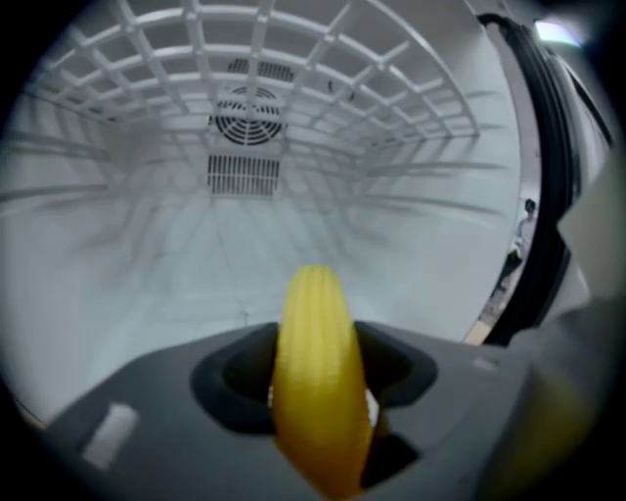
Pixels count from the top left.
### distance from camera to the point at column 337, row 154?
approx. 7.6 inches

### How far is the point at column 284, row 189 from where the picture was taken?
approx. 7.1 inches

### is the point at column 240, row 162 more distant from the lens than the point at column 334, row 219
Yes or no?
no

### distance the point at column 398, row 250 and the point at column 284, row 189
approx. 6.5 inches

### Need depth of the point at column 290, row 247 from the camera.
approx. 8.2 inches

### Distance of the point at column 398, row 250 from the lens?
approx. 6.7 inches

### Is the point at column 424, row 136 less than 2 inches from the camera? Yes or no?
no

